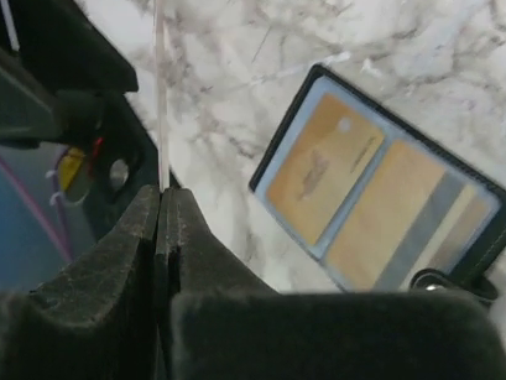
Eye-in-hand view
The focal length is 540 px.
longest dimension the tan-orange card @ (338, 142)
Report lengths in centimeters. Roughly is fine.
8 centimeters.
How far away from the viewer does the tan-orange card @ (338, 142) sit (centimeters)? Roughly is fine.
33 centimeters.
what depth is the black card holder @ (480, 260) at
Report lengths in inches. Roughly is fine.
10 inches.
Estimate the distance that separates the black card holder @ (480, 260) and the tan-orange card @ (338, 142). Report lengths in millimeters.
103 millimeters.
